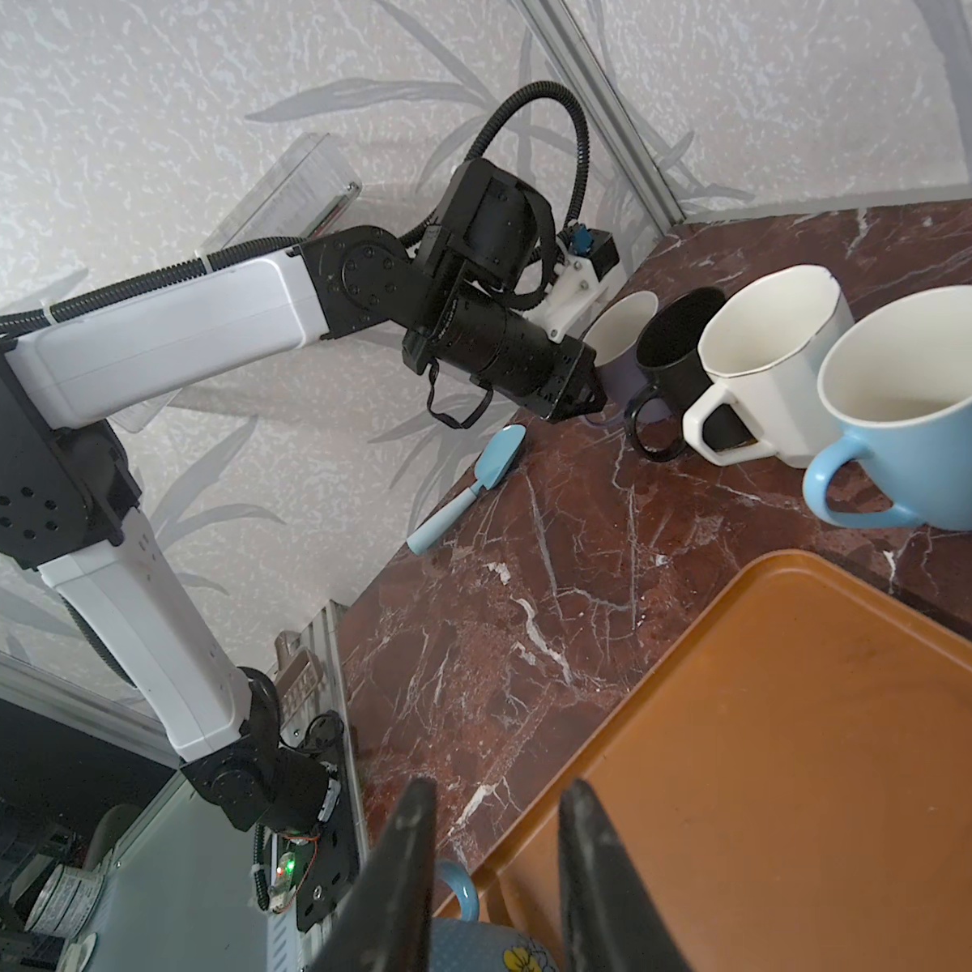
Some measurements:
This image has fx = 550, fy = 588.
The distance between the lens and the black mug is 469mm.
To be level with the handle located at (846, 450), the gripper must still advance 188mm.
The side of the gripper that the handle located at (846, 450) is on is the right.
For alignment with the black mug, the direction of travel is right.
